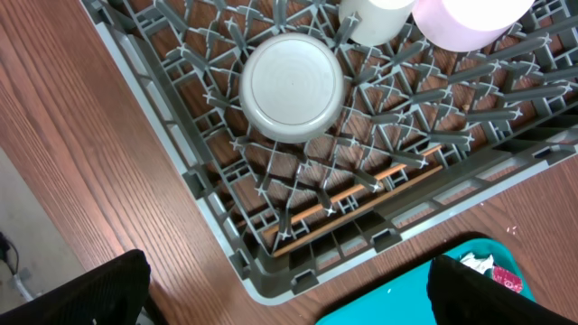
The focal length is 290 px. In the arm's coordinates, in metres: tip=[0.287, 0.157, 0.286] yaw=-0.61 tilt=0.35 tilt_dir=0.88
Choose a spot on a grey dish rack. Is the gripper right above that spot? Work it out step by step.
Grey dish rack: at (526, 147)
Going straight down, the gripper lands at: (283, 166)
Error right in the image ≈ 0.273 m
Error up in the image ≈ 0.028 m
Image right, in the arm's axes = (cos(yaw), sin(yaw)) = (cos(-0.61), sin(-0.61)) = (0.820, -0.573)
Image up, in the arm's axes = (-sin(yaw), cos(yaw)) = (0.573, 0.820)
Move = error right × image right + error up × image up = 0.273 × (0.820, -0.573) + 0.028 × (0.573, 0.820) = (0.240, -0.133) m
Target = tip + move = (0.287, 0.157) + (0.240, -0.133) = (0.527, 0.024) m
Distance to move = √(0.240² + (-0.133)²) = 0.274 m
Lined up (within 0.02 m)? 0.274 ≥ 0.02, so no
